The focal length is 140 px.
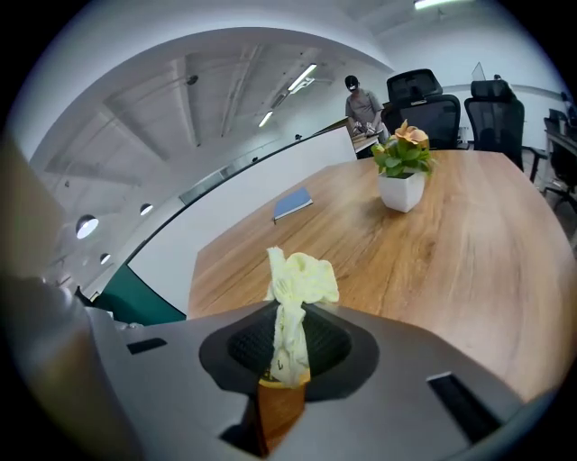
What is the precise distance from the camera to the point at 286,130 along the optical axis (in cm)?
490.9

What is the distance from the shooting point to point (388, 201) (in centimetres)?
22.7

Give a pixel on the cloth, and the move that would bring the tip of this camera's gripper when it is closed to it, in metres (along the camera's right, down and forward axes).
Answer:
(296,286), offset (0.010, -0.011, -0.002)

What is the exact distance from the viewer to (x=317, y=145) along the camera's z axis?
864mm

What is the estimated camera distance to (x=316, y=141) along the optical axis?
2.802 feet

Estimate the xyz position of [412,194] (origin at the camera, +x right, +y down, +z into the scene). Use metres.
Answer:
(0.203, -0.067, 0.181)

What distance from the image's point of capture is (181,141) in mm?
3643

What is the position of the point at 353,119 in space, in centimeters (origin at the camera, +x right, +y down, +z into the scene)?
(94.9, -176.5, 161.4)

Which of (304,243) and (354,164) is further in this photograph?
(354,164)

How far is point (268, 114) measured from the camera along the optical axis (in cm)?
436.4

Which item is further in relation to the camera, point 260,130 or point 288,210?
point 260,130

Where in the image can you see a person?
[361,109]

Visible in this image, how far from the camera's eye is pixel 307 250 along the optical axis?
0.255m

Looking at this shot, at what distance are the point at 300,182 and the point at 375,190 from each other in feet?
1.893

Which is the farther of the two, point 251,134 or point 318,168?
point 251,134

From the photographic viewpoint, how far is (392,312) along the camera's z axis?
10.9 centimetres

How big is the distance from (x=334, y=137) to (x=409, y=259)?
1.135m

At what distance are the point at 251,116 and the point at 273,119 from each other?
0.951 m

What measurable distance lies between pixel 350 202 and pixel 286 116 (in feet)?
20.999
